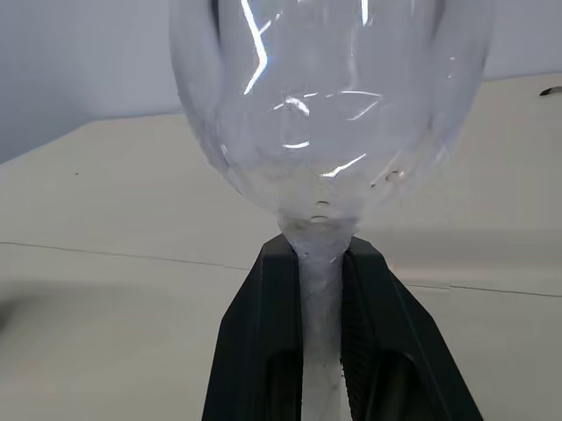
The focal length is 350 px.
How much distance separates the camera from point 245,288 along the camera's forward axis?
70 millimetres

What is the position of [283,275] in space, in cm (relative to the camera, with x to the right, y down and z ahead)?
(0.1, 1.3, 7.2)

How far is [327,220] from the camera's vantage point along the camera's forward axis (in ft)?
0.229

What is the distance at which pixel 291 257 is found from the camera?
77 millimetres

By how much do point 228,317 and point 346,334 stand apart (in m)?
0.026

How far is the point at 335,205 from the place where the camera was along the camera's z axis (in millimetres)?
73

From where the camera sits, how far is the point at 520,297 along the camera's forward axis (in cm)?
15.9

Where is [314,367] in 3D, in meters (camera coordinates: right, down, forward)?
(0.008, 0.035, 0.076)

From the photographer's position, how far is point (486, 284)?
0.169 m

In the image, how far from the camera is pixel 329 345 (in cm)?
7.6

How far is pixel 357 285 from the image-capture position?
0.230 ft

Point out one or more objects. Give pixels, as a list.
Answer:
- wine glass (325, 114)

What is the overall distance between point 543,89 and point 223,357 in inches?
16.80
